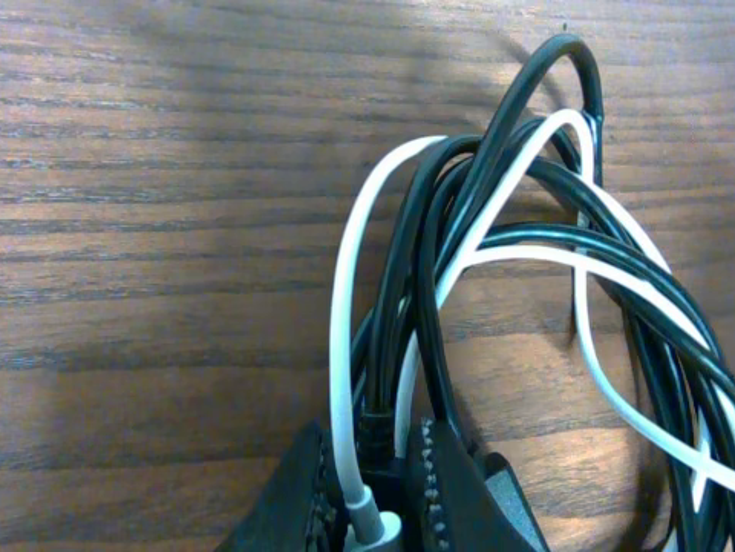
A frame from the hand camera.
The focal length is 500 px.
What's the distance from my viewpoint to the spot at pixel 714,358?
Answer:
approx. 11.4 centimetres
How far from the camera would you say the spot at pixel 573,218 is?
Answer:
approx. 13.5 centimetres
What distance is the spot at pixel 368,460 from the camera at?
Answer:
approx. 7.9 centimetres
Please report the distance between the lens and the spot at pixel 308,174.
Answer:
approx. 11.8 centimetres
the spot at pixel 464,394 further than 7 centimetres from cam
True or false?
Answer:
true
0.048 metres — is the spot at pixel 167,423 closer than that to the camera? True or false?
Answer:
false
